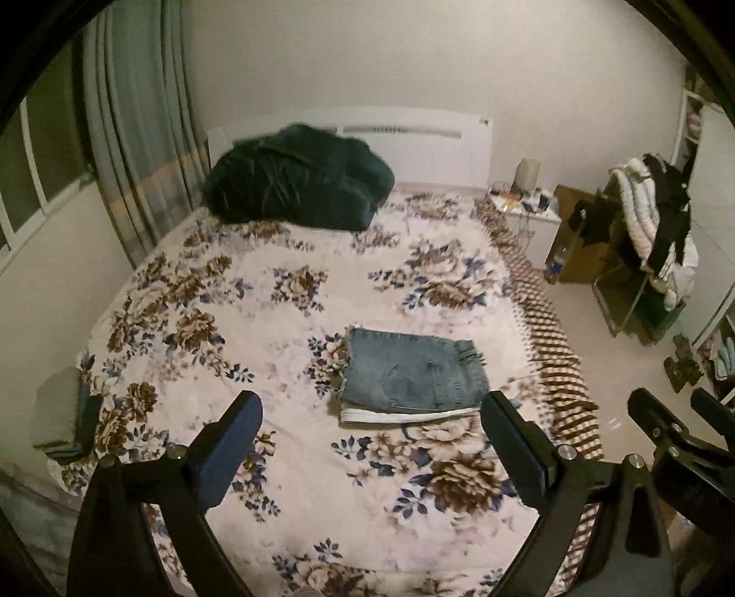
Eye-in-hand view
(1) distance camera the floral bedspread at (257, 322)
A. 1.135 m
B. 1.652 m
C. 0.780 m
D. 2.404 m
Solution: C. 0.780 m
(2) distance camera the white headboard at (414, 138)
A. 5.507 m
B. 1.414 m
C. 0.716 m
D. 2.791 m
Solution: B. 1.414 m
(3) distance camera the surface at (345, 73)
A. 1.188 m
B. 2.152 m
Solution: A. 1.188 m
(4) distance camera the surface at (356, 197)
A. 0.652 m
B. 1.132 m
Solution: B. 1.132 m
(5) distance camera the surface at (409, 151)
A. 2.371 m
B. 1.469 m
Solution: B. 1.469 m
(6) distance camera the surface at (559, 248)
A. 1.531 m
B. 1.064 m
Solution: A. 1.531 m
